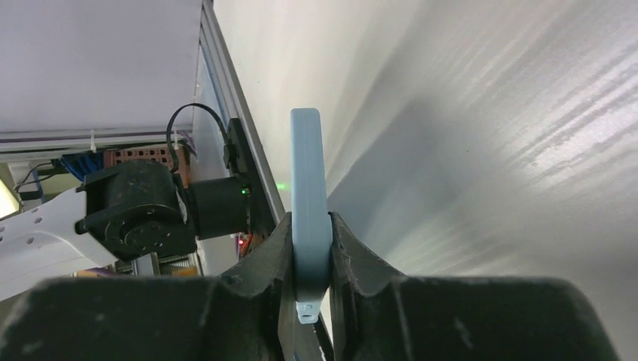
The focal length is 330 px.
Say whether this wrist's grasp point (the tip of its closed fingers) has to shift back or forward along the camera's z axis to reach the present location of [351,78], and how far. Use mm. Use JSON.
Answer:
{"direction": "forward", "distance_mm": 35}

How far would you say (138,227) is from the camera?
270 millimetres

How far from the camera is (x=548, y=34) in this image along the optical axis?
0.097 metres

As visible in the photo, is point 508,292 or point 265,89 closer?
point 508,292

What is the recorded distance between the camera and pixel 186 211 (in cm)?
30.4

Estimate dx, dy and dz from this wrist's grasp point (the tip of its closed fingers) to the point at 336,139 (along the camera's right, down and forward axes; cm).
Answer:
(1.4, -4.3, 5.7)

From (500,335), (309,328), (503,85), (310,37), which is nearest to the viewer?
(500,335)

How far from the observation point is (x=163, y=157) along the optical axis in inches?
26.44

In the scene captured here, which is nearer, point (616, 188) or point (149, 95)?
point (616, 188)

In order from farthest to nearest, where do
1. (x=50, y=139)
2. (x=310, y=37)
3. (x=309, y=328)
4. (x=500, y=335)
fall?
1. (x=50, y=139)
2. (x=309, y=328)
3. (x=310, y=37)
4. (x=500, y=335)

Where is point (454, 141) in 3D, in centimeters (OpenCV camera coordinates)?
(5.5, -1.6, 13.1)

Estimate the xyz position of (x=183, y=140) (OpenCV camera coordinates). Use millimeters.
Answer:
(-282, -88, 686)

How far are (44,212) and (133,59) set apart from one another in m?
0.331

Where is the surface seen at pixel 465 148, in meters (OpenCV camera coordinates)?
(0.058, -0.013, 0.127)

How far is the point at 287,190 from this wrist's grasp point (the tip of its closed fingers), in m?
0.142

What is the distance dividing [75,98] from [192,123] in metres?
0.201

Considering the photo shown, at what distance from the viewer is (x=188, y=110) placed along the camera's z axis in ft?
2.134

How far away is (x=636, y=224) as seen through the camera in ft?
0.281

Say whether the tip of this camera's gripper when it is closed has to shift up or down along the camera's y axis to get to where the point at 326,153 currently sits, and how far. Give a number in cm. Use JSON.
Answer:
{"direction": "up", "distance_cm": 3.6}

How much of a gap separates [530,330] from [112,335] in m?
0.040

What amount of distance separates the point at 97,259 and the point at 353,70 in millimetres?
266

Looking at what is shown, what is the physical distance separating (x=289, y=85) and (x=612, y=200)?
21.2 centimetres

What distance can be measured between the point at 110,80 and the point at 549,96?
2.001ft

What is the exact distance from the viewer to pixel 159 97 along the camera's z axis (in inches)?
23.51

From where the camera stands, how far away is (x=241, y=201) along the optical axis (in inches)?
13.24

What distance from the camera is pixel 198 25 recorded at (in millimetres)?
504

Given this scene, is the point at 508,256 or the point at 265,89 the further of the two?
the point at 265,89
